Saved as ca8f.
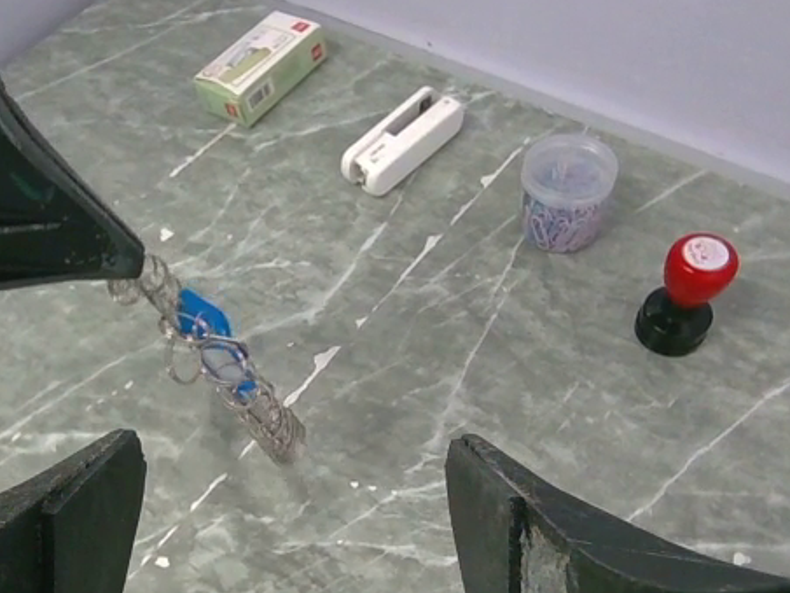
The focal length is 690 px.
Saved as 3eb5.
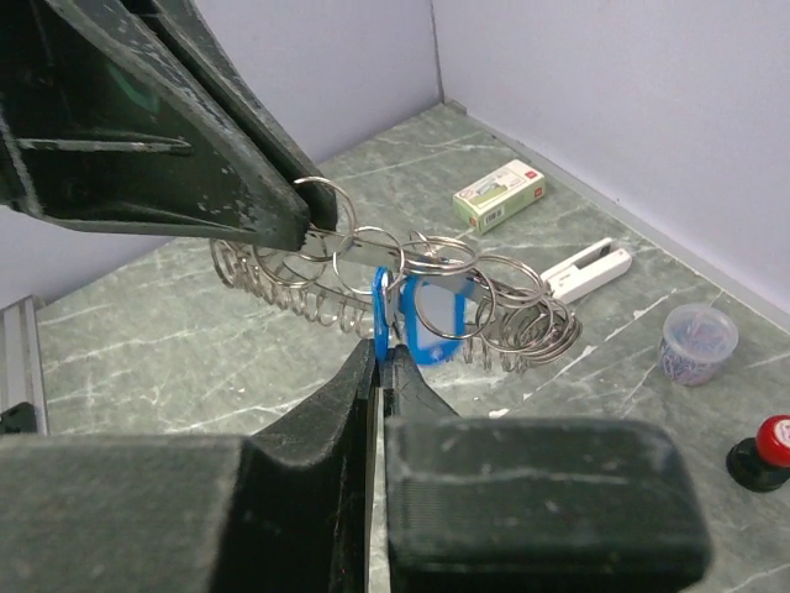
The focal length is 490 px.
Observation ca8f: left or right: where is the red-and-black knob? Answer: Right.
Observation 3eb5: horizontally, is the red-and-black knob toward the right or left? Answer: Right.
